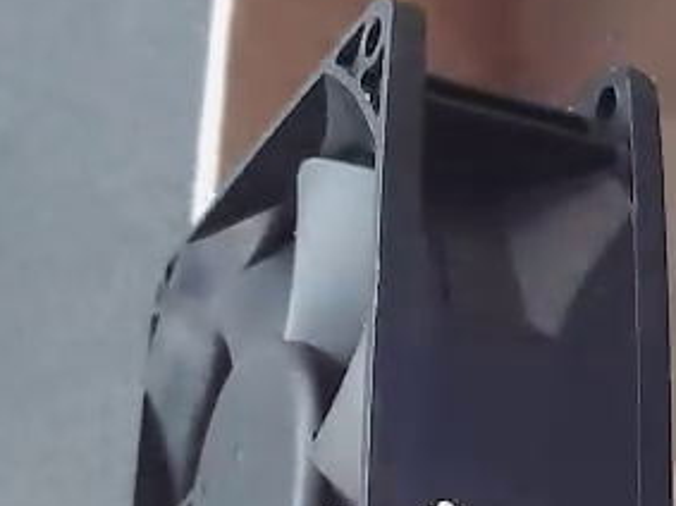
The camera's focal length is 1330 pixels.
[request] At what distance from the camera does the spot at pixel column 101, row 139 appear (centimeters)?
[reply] 40.5
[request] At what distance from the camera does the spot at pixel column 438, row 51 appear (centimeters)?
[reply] 28.0
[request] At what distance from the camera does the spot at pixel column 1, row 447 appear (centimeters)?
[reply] 43.3
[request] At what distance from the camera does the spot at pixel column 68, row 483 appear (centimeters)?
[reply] 40.7
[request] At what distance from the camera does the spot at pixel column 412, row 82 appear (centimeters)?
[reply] 16.3
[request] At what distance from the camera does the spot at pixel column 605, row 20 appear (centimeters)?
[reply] 28.5
